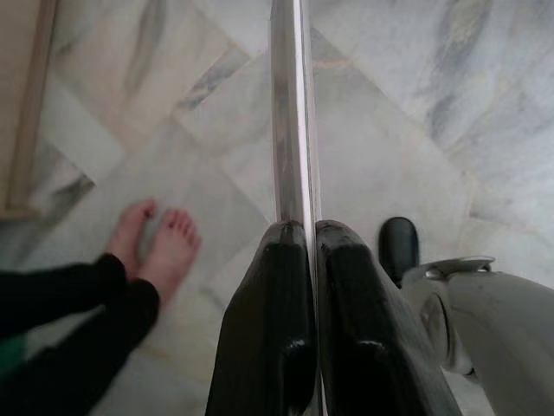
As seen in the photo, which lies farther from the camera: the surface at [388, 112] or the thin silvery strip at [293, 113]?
the surface at [388, 112]

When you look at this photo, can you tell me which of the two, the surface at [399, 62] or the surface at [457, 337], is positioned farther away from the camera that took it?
the surface at [399, 62]

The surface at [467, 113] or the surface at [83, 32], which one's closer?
the surface at [467, 113]

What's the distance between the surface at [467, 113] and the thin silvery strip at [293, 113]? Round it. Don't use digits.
twenty-six inches

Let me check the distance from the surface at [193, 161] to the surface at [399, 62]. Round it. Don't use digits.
eighteen inches

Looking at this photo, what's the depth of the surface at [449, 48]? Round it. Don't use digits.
twenty-six inches

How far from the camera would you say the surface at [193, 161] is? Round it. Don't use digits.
twenty-nine inches

